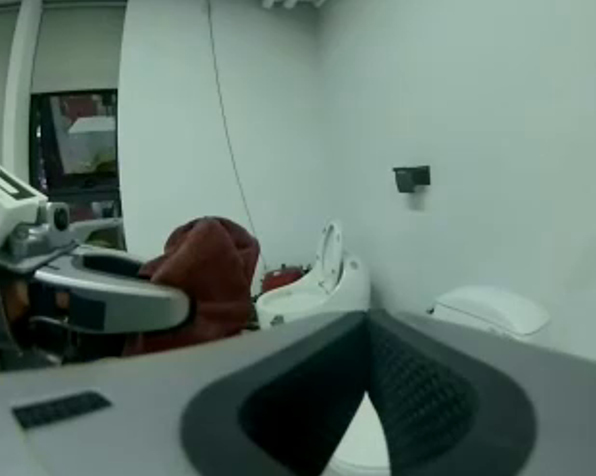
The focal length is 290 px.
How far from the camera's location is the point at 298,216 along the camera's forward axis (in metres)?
2.319

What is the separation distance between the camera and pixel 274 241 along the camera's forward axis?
7.550ft

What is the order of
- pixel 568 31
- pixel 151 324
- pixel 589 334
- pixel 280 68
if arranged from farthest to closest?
pixel 280 68, pixel 589 334, pixel 568 31, pixel 151 324

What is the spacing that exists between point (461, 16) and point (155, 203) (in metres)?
2.139

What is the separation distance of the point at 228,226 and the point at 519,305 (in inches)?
36.13

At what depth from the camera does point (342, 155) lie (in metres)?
2.038

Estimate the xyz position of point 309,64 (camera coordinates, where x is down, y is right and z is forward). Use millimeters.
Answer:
(-1400, 46, 2111)

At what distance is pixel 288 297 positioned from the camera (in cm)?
185.1

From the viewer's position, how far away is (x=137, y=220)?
6.507 ft

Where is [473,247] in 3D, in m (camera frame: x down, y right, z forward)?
(0.072, 0.757, 1.144)

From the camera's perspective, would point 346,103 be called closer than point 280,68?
Yes

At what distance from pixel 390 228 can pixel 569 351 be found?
1111 millimetres

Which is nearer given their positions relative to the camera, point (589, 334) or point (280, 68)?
point (589, 334)

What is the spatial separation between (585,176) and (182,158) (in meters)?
2.238

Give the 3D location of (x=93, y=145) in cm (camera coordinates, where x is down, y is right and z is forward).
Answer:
(-59.9, -155.9, 198.1)

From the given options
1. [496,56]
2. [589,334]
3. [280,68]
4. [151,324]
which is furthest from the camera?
[280,68]

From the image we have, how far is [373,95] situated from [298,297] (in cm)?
131.7

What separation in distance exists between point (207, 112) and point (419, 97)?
149.8 cm

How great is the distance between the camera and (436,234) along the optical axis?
4.404ft

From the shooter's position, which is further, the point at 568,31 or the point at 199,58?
the point at 199,58

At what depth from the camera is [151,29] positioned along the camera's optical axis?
68.66 inches

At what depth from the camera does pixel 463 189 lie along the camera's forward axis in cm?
112.3

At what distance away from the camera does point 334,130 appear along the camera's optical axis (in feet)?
6.802
